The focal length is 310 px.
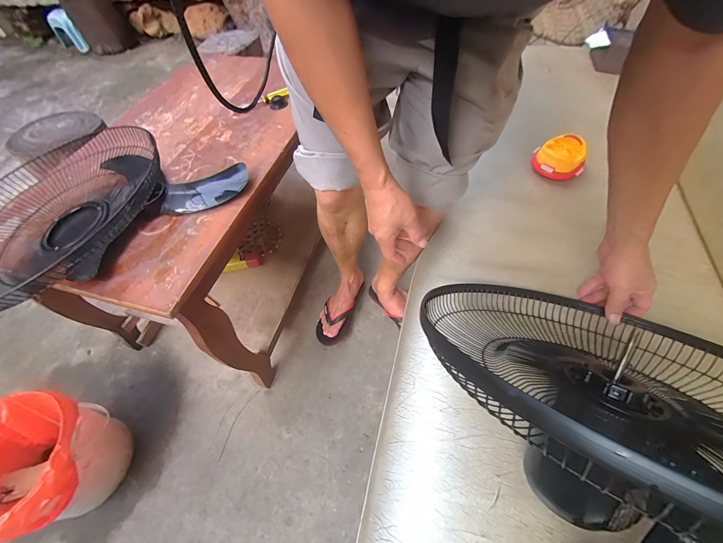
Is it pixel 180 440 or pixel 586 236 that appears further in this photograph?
pixel 180 440

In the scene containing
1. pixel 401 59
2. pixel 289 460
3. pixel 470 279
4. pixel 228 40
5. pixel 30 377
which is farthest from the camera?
pixel 228 40

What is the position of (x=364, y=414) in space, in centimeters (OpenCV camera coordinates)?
(0.9, 38.6, 82.2)

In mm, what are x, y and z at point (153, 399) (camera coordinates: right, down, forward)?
(-612, 375, 899)

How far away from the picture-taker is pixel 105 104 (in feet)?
6.60

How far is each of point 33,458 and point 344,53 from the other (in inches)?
45.10

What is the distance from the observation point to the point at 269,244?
106.7 centimetres

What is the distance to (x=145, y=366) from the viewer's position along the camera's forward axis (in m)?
0.96

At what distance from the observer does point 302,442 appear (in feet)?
2.64

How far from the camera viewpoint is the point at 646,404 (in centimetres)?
32.0

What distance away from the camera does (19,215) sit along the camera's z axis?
2.076 ft

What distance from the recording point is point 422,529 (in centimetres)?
38.5

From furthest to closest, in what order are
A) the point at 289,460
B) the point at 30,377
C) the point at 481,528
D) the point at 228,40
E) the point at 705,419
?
the point at 228,40
the point at 30,377
the point at 289,460
the point at 481,528
the point at 705,419

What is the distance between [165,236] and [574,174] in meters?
0.89

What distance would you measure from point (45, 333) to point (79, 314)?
0.43 m

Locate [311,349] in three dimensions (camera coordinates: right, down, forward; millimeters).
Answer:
(-153, 238, 934)

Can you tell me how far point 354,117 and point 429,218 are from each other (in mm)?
285

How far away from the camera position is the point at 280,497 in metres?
0.74

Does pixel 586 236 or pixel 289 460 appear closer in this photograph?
pixel 586 236

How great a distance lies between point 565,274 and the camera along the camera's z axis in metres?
0.58

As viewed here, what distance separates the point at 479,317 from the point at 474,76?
1.151ft

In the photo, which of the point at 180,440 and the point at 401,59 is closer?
the point at 401,59

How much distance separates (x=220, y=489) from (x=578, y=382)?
33.21 inches
